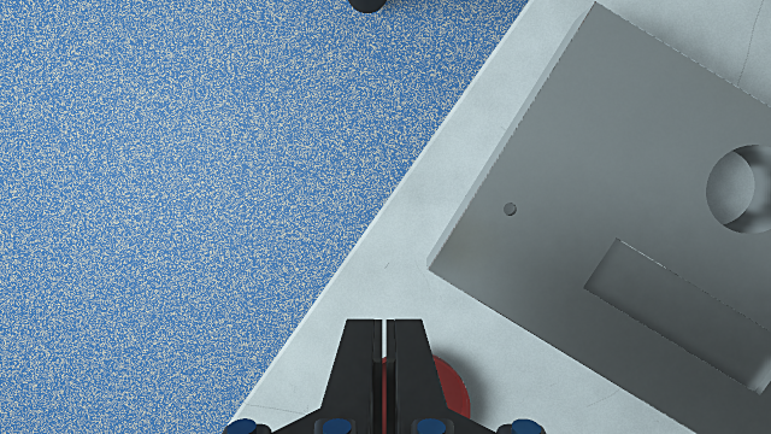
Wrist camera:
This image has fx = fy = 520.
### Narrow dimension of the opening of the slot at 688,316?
Approximately 2.6 cm.

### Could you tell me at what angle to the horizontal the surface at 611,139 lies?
Approximately 0 degrees.

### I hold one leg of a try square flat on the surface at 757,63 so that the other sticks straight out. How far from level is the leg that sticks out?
Approximately 90 degrees.

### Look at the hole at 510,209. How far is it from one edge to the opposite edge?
Approximately 0.6 cm.

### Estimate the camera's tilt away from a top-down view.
Approximately 6 degrees.

